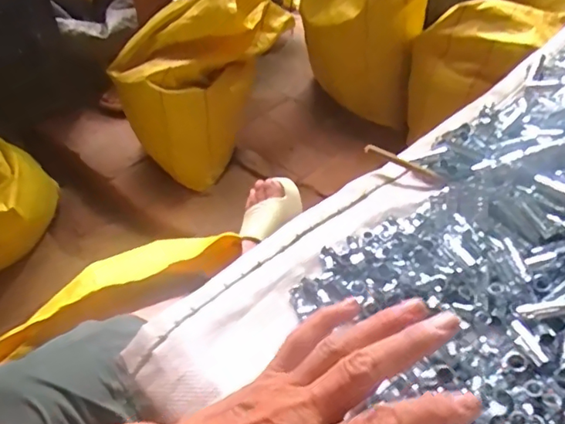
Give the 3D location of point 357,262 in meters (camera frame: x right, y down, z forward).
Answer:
(0.055, 0.037, 0.402)

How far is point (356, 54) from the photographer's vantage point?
4.154 feet

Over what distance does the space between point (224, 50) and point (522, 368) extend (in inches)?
35.39

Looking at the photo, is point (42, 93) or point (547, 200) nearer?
point (547, 200)

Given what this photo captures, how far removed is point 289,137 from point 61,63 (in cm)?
62.9

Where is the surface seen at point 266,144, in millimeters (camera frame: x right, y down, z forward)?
(-37, -154, 1220)

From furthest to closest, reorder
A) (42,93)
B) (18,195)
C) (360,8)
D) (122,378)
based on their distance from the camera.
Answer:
(42,93)
(360,8)
(18,195)
(122,378)

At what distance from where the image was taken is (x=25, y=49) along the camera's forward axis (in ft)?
4.09

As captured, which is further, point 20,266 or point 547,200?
point 20,266

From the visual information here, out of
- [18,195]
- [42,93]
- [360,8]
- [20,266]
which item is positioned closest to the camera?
[18,195]

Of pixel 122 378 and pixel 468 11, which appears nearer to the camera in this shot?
pixel 122 378

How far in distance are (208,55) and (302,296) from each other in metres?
0.80

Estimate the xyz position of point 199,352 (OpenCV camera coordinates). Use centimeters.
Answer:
(-5.4, 9.1, 34.9)

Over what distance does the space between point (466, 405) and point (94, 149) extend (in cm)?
104.1

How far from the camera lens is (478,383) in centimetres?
32.5

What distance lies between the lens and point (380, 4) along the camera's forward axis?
1179mm

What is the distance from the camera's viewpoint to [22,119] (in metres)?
1.47

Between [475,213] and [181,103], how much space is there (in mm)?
743

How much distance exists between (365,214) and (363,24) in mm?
871

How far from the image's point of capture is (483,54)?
1168 mm

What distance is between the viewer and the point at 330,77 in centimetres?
134.8

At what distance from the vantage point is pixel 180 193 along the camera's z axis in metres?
1.16

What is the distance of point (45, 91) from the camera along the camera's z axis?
143.1 cm
